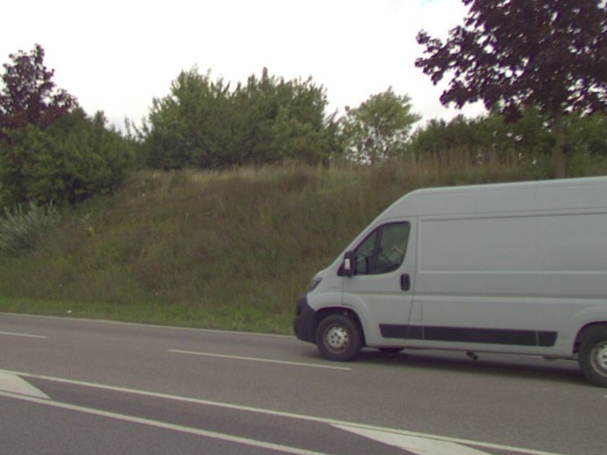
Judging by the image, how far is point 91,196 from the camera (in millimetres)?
29897

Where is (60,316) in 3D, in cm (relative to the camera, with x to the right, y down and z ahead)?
(-626, 226, 1976)

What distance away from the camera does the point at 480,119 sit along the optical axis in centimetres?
2799

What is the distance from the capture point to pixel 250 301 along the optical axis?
20.5 m

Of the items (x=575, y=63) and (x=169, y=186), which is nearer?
(x=575, y=63)

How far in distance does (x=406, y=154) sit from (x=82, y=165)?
1192cm

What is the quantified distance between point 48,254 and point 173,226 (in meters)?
4.44

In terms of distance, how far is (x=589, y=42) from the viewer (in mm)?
19321

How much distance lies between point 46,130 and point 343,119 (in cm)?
1189

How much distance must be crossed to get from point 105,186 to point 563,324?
22282mm

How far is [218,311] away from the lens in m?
20.4

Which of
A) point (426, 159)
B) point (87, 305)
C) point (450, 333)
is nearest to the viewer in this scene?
point (450, 333)

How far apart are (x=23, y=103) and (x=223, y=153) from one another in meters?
8.61

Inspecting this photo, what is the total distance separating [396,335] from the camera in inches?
441

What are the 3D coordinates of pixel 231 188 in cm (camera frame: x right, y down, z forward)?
(-249, -132, 2728)

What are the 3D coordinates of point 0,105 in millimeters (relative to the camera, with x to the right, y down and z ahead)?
(-12533, -4960, 31369)

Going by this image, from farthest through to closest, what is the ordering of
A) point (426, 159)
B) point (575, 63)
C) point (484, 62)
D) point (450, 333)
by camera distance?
point (426, 159), point (484, 62), point (575, 63), point (450, 333)

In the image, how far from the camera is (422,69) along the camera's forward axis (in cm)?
2072

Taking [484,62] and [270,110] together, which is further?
[270,110]

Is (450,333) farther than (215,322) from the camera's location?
No

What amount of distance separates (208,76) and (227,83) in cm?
518

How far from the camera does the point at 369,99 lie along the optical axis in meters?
32.2

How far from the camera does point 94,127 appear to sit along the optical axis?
31.3 meters
